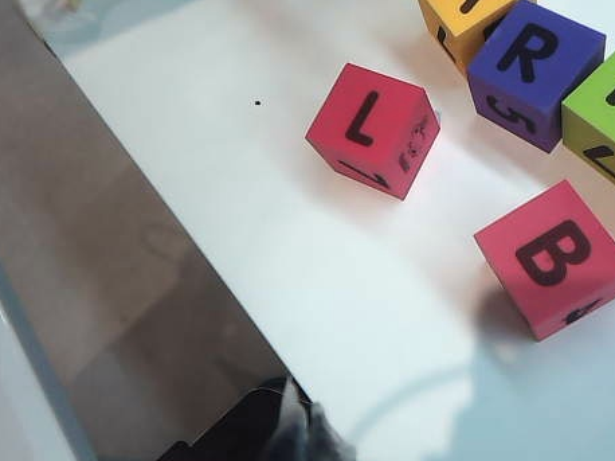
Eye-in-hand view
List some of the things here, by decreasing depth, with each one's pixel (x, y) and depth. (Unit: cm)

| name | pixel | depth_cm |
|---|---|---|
| red letter block | [376, 131] | 32.4 |
| blue letter block | [518, 81] | 30.9 |

